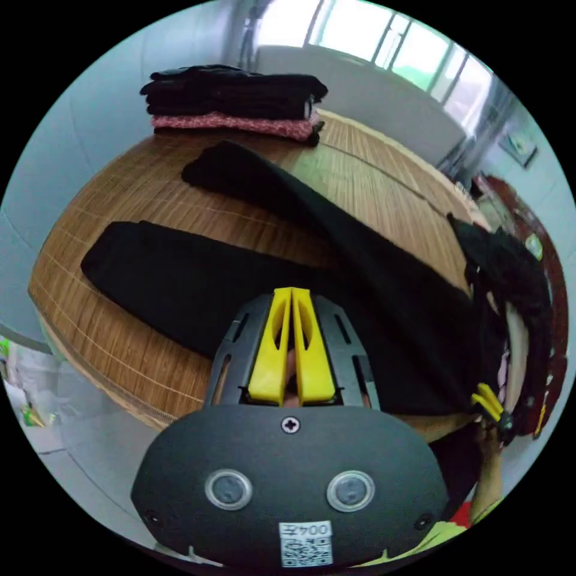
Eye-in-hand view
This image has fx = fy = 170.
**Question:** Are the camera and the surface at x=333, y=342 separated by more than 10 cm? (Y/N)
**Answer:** N

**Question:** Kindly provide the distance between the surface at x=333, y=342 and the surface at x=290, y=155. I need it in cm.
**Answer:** 46.7

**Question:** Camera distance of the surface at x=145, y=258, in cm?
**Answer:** 19.0

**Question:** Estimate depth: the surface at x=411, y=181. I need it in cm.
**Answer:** 49.1

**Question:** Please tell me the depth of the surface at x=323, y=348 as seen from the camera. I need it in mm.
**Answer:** 79

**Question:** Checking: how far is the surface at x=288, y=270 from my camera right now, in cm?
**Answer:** 23.0

